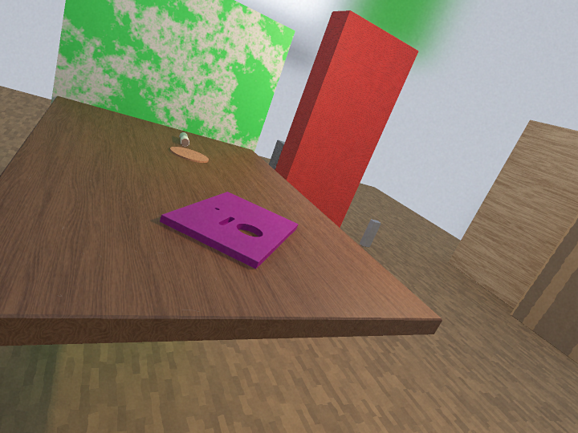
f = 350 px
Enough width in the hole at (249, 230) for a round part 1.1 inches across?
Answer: Yep.
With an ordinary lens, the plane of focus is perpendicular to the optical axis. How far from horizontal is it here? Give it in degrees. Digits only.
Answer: 72
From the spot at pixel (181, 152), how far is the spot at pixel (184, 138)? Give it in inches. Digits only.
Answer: 3.7
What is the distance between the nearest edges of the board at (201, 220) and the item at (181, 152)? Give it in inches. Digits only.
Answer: 7.7
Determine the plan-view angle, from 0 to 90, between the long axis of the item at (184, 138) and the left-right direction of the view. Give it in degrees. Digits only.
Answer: 70
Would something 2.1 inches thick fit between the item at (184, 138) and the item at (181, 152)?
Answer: Nope.
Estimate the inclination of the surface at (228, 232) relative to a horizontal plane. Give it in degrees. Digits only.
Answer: 0
